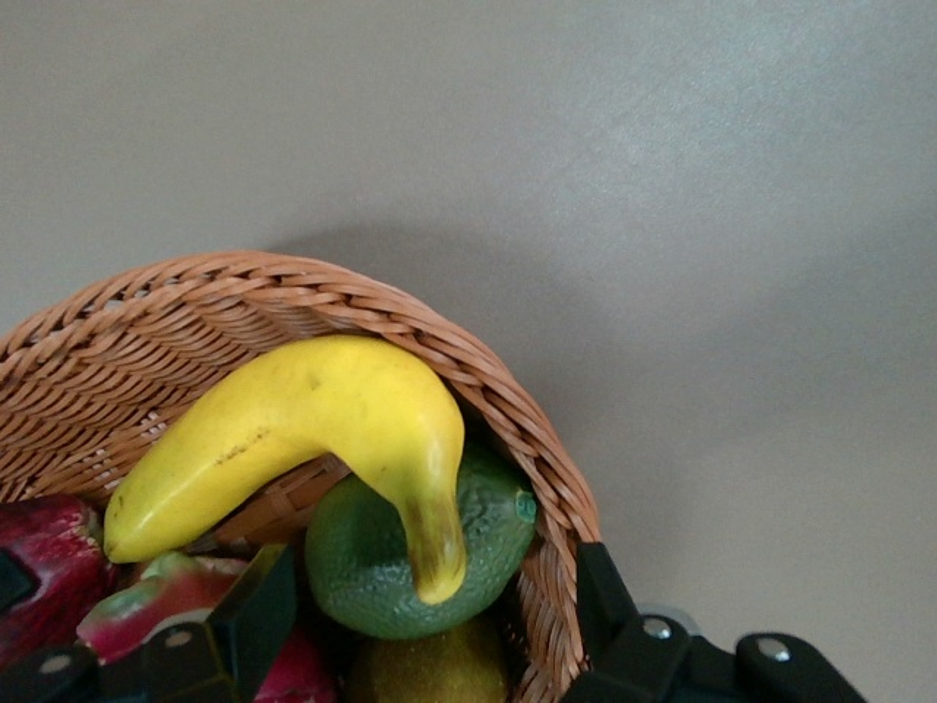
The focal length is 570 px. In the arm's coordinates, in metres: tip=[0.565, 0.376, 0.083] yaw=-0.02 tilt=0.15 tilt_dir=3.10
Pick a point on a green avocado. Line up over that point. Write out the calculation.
Green avocado: pixel (366, 566)
Where the gripper would land: (434, 559)
Offset right in the image ≈ -0.022 m
Offset up in the image ≈ -0.004 m
Image right, in the arm's axes = (cos(yaw), sin(yaw)) = (cos(-0.02), sin(-0.02)) = (1.000, -0.020)
Image up, in the arm's axes = (-sin(yaw), cos(yaw)) = (0.020, 1.000)
Move = offset right × image right + offset up × image up = -0.022 × (1.000, -0.020) + (-0.004) × (0.020, 1.000) = (-0.022, -0.004) m
Target = tip + move = (0.565, 0.376) + (-0.022, -0.004) = (0.543, 0.372) m
Distance to move = √((-0.022)² + (-0.004)²) = 0.022 m
Lined up before moving (within 0.02 m)? 0.022 ≥ 0.02, so no
